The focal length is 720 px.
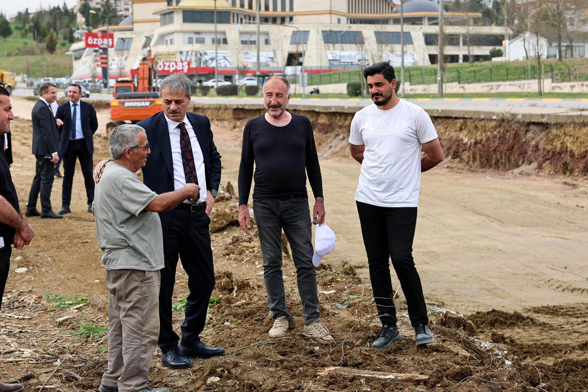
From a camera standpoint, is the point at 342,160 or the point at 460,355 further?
the point at 342,160

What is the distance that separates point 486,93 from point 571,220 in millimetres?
28293

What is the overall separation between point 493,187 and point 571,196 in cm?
189

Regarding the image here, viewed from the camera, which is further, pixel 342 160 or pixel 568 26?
pixel 568 26

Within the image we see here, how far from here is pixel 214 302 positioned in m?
7.25

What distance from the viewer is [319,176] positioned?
590cm

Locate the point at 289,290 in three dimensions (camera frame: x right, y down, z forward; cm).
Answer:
(-4, 100, 759)

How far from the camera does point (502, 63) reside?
67.5 meters

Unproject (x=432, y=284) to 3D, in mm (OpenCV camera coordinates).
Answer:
(1659, 1066, 8669)

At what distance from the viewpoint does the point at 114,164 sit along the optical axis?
4.49 m

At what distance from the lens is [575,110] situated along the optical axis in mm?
19325

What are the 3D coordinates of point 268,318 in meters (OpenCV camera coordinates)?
(-0.22, 1.08, 6.36)

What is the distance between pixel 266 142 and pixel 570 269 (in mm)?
5436

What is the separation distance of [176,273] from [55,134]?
351 centimetres

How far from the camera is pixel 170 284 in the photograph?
525 cm

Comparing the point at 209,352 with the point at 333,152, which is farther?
the point at 333,152

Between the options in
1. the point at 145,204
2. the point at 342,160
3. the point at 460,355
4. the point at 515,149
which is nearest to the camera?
the point at 145,204

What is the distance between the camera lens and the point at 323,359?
536 centimetres

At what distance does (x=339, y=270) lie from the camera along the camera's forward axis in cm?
898

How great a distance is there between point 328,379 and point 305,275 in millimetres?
1133

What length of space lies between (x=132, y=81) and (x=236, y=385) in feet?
125

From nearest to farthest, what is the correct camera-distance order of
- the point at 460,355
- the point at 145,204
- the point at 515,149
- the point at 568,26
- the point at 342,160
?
the point at 145,204
the point at 460,355
the point at 515,149
the point at 342,160
the point at 568,26

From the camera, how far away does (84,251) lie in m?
9.38
